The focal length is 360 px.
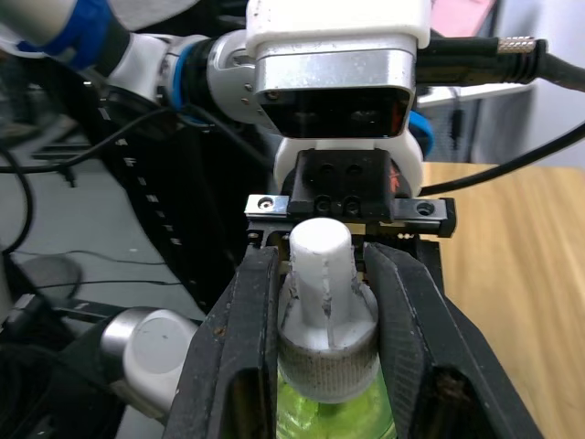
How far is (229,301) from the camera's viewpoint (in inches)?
2.90

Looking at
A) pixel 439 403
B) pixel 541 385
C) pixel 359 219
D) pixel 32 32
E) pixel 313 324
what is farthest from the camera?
pixel 541 385

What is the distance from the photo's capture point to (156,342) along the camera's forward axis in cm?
34.9

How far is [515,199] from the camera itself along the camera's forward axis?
17.82 inches

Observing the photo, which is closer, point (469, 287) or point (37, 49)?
point (37, 49)

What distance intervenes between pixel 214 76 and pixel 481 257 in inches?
12.88

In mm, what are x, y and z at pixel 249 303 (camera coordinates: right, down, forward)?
(-9, 17, 72)

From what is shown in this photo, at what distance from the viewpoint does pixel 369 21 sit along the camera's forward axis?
0.273 ft

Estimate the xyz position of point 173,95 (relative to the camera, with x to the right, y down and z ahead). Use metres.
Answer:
(-0.092, -0.094, 0.277)

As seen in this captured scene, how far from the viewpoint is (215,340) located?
0.065m

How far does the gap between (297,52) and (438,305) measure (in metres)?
0.067

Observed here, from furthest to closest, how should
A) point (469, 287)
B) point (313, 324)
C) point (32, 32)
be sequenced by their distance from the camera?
point (469, 287), point (32, 32), point (313, 324)

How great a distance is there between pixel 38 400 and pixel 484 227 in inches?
18.63

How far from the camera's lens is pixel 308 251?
0.076 meters

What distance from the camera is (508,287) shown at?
354mm

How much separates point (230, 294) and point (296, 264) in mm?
15

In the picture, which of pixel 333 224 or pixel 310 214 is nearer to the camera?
pixel 333 224

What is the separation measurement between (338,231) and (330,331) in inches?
0.89

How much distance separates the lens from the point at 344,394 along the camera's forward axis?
86 mm

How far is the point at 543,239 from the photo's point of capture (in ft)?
1.298

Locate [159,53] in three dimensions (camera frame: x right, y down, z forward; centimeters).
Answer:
(-10.1, -12.5, 27.2)

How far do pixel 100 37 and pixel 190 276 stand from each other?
68.9cm

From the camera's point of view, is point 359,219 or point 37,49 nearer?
point 359,219
